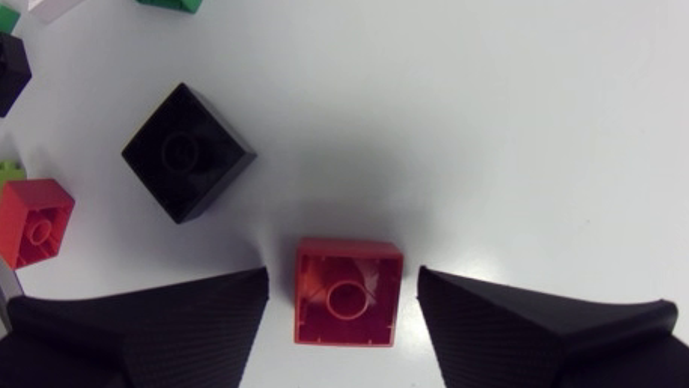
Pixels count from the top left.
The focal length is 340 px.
- Estimate how far from the lens the red brick at <349, 292> is.
1) 11.2 centimetres 2) 18.4 centimetres 3) 30.3 centimetres
- 1
- depth of the point at <418, 379>
1) 6.8 centimetres 2) 12.7 centimetres
- 2
- Compute the depth of the point at <236, 113> in camera coordinates.
1) 19.7 centimetres 2) 11.7 centimetres
- 2
- Depth estimate for the point at <412, 355>, please.
1) 1.8 centimetres 2) 3.4 centimetres 3) 6.5 centimetres 4) 12.6 centimetres
- 4
- Can you tell how far the point at <423, 36> is from the camera?
1) 6.6 centimetres 2) 11.8 centimetres 3) 21.2 centimetres
- 2
- From the camera, how far is the point at <629, 236>?
1) 12.8 centimetres 2) 19.4 centimetres
- 1
